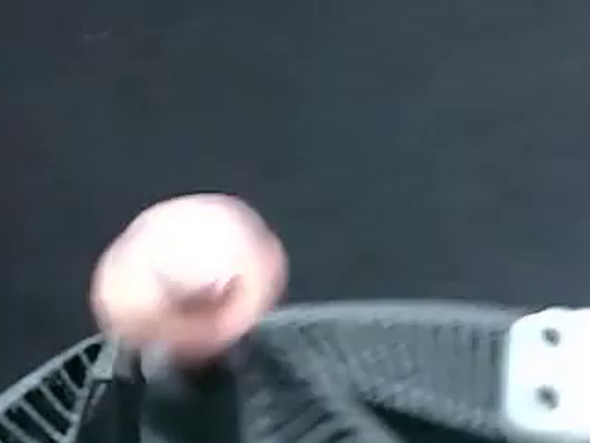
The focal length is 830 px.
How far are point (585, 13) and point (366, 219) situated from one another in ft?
0.47

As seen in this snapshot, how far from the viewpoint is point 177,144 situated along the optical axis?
274mm

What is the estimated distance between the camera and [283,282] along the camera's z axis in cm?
26.6

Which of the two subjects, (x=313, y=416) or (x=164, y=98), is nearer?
(x=313, y=416)

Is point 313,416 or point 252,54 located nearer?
point 313,416

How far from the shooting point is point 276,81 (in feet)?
0.97

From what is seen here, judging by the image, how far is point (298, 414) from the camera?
109 mm

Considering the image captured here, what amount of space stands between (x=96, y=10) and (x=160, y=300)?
189 mm

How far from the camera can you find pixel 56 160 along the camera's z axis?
25.9cm

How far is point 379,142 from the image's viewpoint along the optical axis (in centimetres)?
29.8

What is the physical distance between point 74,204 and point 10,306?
0.04 meters

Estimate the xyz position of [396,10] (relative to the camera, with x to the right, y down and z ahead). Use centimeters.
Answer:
(3.8, -8.0, 32.4)

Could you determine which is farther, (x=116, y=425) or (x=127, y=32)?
(x=127, y=32)

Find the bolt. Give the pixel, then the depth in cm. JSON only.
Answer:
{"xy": [192, 274], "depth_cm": 12.1}

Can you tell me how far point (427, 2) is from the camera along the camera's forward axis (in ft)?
1.08

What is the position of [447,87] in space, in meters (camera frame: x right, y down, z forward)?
(0.056, -0.050, 0.316)

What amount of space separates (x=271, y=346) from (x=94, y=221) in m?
0.14

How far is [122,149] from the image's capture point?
268 millimetres
